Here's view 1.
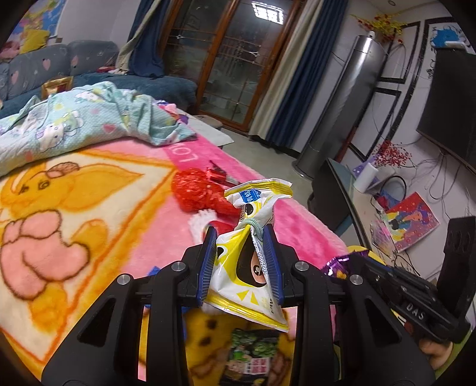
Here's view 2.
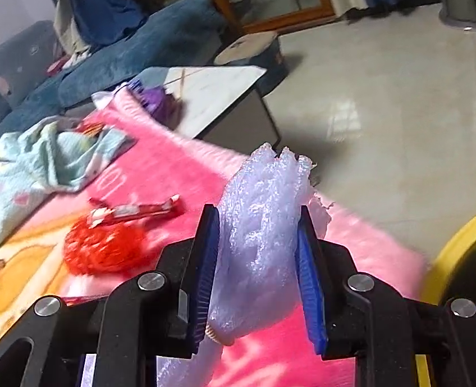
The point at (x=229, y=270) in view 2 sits 11.8 cm from the camera.
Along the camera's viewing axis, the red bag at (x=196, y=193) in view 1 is 26.5 cm out.
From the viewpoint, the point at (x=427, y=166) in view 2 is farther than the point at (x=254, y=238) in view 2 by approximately 85.5 cm.
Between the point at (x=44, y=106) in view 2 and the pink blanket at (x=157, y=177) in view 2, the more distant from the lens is the point at (x=44, y=106) in view 2.
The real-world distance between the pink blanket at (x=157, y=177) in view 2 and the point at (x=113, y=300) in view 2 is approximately 39.5 cm.
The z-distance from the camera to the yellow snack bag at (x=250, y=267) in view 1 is 10.7 cm.
